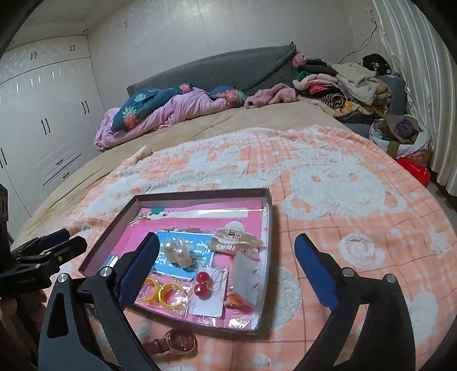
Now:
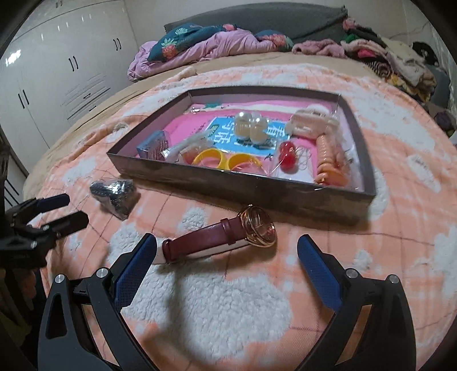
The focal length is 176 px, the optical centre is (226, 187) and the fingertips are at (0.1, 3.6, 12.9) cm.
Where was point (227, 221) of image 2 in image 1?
[157, 341]
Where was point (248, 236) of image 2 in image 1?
[171, 349]
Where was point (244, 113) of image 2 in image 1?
[170, 242]
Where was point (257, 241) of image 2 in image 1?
[177, 351]
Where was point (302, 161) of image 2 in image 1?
[214, 287]
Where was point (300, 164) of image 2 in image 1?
[213, 290]
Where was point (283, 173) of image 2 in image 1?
[199, 299]
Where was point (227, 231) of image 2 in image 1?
[157, 347]
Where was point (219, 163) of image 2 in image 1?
[154, 292]
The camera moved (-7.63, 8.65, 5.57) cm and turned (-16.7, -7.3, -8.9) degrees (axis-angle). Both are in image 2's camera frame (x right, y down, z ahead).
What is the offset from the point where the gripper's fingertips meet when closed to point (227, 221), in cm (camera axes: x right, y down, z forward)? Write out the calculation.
Match in image 1: (157, 341)
Lens distortion: too large to triangulate
Estimated depth: about 11.6 cm
Right of the camera = (x - centre x) * depth / focal length = (227 - 226) * 11.6 / 176 = 0.1 cm
Down from the camera = (y - centre y) * depth / focal length = (221 - 187) * 11.6 / 176 = 2.2 cm
From the fingertips = (right, down, depth) - fingertips = (0.1, 2.2, 11.6) - (0.1, 3.6, 12.9) = (0.0, -1.4, -1.3) cm
Between the fingers? maybe
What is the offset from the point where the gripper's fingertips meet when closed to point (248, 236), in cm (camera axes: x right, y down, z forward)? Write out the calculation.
Match in image 1: (171, 349)
Lens distortion: too large to triangulate
Estimated depth: about 11.0 cm
Right of the camera = (x - centre x) * depth / focal length = (248 - 226) * 11.0 / 176 = 1.4 cm
Down from the camera = (y - centre y) * depth / focal length = (236 - 187) * 11.0 / 176 = 3.1 cm
From the fingertips = (right, down, depth) - fingertips = (1.4, 3.1, 11.0) - (0.1, 3.6, 12.9) = (1.3, -0.5, -1.9) cm
Between the fingers? yes
